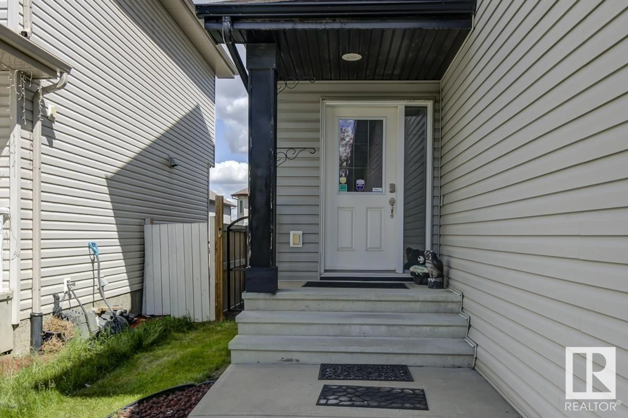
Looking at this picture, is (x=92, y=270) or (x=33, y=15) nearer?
(x=33, y=15)

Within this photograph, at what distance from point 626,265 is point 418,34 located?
267 cm

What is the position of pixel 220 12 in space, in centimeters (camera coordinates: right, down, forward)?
(-79, -165, 341)

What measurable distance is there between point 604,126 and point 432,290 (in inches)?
94.0

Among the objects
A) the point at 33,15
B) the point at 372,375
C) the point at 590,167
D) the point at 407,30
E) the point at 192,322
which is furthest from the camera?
the point at 192,322

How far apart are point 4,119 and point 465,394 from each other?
4.65m

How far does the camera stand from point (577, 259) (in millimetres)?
1872

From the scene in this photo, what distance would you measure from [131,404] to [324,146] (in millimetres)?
3134

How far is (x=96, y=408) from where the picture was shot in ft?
8.89

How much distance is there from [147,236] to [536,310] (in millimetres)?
5397

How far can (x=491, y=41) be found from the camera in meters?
2.97

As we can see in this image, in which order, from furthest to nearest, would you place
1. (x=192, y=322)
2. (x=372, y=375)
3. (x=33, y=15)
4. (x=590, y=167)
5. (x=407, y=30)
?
(x=192, y=322)
(x=33, y=15)
(x=407, y=30)
(x=372, y=375)
(x=590, y=167)

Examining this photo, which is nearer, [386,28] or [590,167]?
[590,167]

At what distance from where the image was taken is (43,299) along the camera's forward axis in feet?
13.8

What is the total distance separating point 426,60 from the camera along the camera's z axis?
13.4 feet

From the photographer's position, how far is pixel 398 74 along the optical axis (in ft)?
14.7

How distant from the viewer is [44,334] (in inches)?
160

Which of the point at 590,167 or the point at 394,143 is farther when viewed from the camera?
the point at 394,143

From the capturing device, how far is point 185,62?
8336mm

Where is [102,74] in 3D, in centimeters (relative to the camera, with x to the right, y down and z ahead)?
(-285, -181, 546)

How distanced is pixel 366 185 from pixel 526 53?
2.44 metres

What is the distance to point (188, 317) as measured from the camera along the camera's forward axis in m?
5.16

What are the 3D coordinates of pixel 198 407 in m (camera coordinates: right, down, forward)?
(-0.70, 1.20, 2.45)
